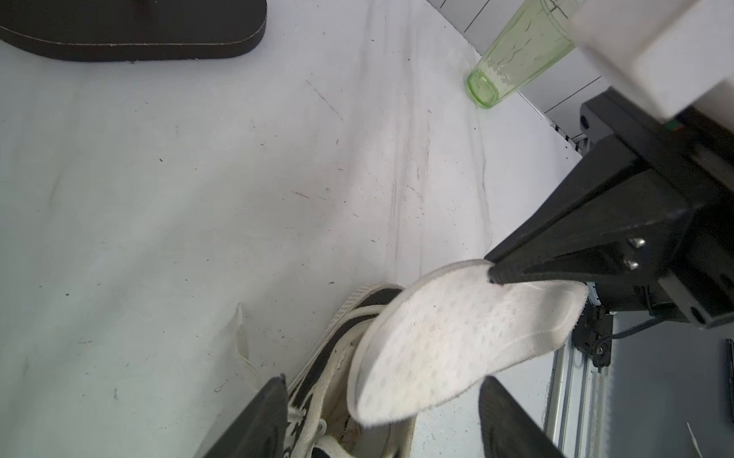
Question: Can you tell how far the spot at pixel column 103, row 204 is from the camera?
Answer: Around 21.9 centimetres.

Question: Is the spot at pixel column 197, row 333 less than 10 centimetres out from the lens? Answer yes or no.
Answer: No.

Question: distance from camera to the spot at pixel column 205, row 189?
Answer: Around 24.9 centimetres.

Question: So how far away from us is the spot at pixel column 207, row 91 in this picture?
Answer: Around 26.9 centimetres.

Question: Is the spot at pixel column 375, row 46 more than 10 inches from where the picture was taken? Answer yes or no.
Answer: Yes.

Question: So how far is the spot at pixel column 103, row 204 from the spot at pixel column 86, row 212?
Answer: Around 1.1 centimetres.

